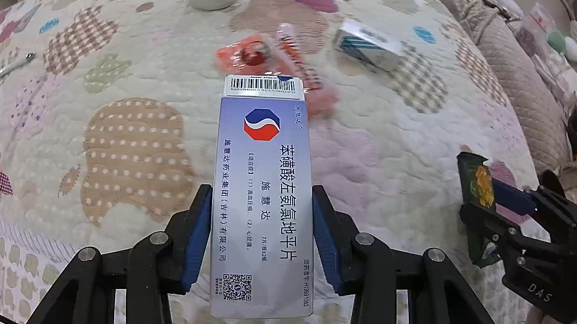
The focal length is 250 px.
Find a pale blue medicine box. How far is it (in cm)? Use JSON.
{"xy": [265, 176], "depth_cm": 11.3}
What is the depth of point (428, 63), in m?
0.263
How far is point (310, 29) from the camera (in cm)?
27.0
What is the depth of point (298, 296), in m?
0.090
